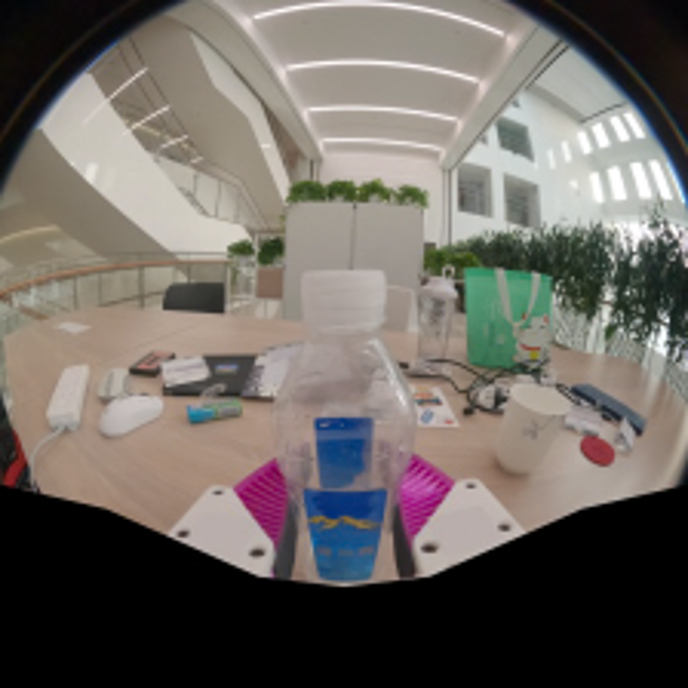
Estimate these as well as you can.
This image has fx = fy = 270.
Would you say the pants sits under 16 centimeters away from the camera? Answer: I'd need a view that shows the pants, and this one doesn't.
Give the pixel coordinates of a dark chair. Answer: (195, 299)
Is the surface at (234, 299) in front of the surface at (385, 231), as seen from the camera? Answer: No.
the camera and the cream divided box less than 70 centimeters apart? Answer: I don't see the cream divided box anywhere in the frame.
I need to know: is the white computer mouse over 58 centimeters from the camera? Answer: No.
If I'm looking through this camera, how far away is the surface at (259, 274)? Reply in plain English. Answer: Close to 304 centimeters.
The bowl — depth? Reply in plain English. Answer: I don't see any bowl in this image.
